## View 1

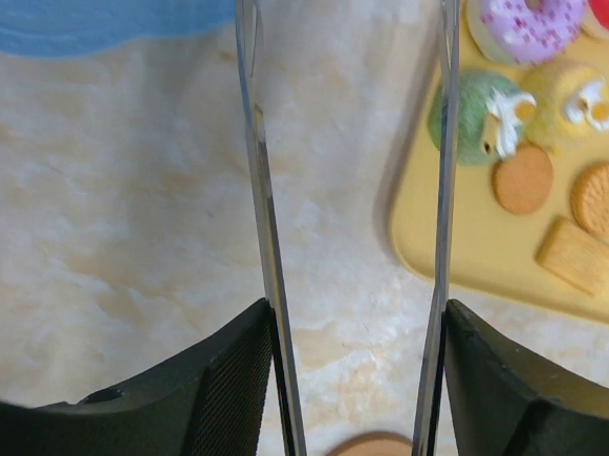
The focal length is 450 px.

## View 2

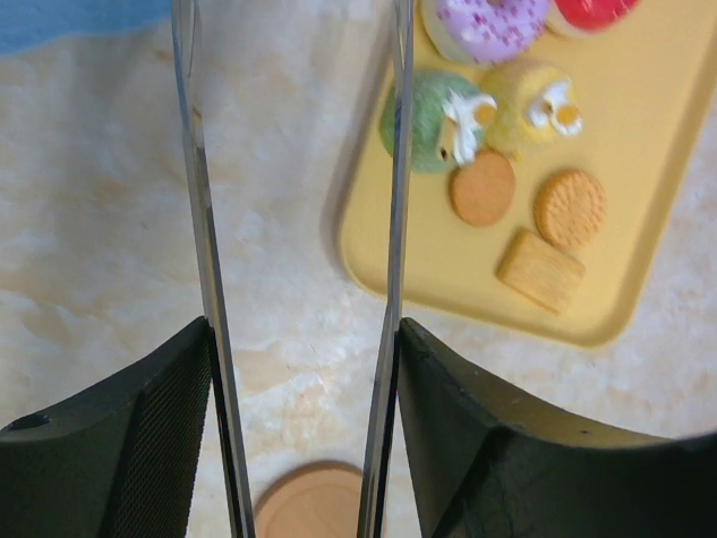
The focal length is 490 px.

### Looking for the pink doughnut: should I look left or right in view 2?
Right.

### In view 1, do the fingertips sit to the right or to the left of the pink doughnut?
Left.

